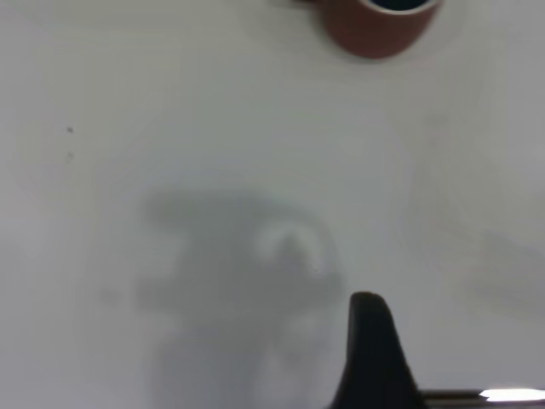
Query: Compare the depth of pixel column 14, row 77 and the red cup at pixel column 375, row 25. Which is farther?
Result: Pixel column 14, row 77.
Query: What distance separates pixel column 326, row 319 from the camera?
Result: 430 mm.
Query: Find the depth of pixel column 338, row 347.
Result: 430 mm.
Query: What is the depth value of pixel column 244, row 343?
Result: 427 mm.
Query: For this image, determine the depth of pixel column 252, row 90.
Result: 439 mm.
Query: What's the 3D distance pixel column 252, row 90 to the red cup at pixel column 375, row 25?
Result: 116 mm.
